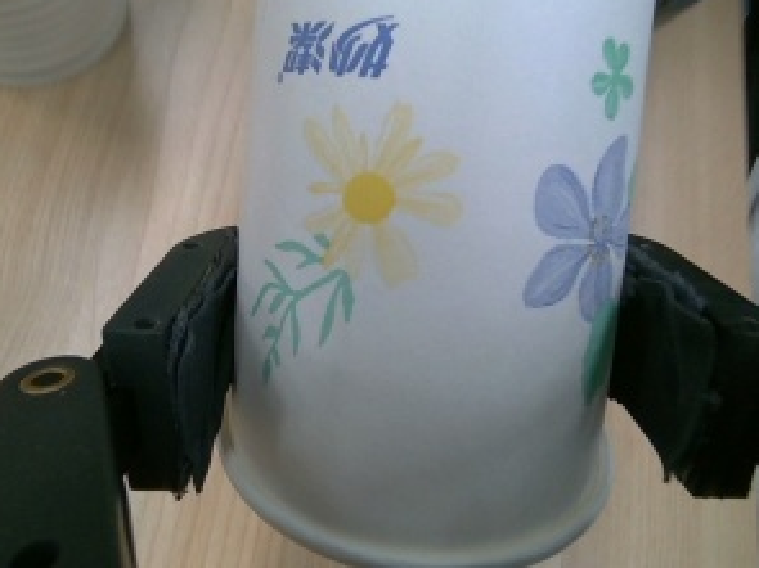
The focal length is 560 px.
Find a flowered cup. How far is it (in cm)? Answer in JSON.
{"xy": [451, 60], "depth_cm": 6.4}
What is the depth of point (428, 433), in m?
0.071
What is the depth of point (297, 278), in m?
0.074
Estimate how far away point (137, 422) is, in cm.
7.0
